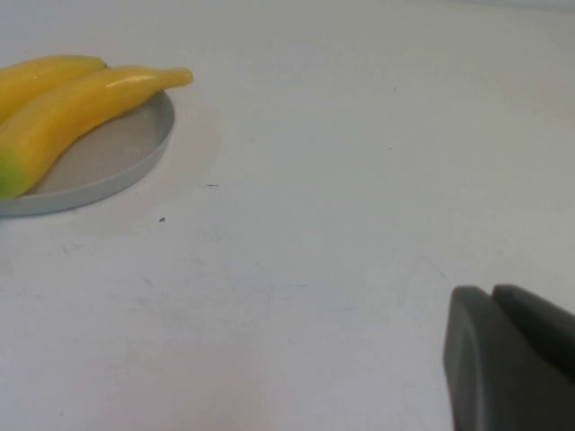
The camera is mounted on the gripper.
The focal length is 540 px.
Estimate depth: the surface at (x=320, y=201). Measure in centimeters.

approximately 36.1 centimeters

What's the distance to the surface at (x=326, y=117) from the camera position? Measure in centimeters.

approximately 44.9 centimeters

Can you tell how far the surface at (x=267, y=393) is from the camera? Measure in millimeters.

approximately 248 millimeters

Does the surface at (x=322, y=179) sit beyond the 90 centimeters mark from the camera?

nope

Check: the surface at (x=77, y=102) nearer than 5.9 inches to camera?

nope

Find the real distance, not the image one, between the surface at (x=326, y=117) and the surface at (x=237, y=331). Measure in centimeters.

approximately 23.4 centimeters

